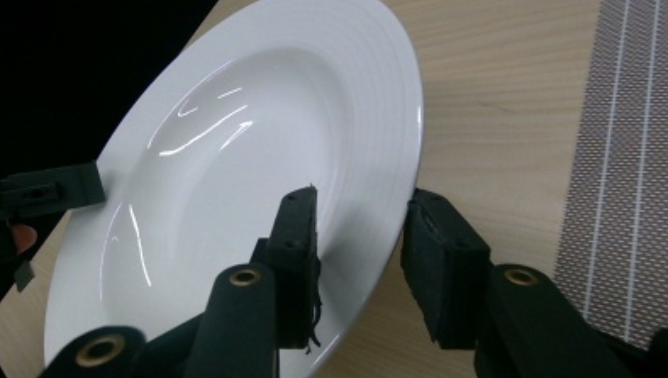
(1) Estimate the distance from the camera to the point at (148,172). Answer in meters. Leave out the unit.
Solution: 0.217
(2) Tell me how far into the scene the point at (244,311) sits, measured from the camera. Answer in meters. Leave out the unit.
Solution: 0.060
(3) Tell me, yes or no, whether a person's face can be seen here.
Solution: No, no face is visible.
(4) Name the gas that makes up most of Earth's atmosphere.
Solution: Nitrogen makes up most of Earth's atmosphere.
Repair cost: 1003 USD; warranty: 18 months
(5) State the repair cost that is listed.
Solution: The repair cost is 1003 USD.
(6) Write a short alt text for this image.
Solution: Black gripper fingers at the rim of a tilted white plate over a wood-grain surface.
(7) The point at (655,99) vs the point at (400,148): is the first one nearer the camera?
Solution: No
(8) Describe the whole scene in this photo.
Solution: A shiny white plate is tilted above a light wood-grain surface, with its rim between two black gripper fingers. Another dark gripper-like part is at the plate's left edge. A grey woven mat with pale stripes lies on the right, and the upper left corner is black.
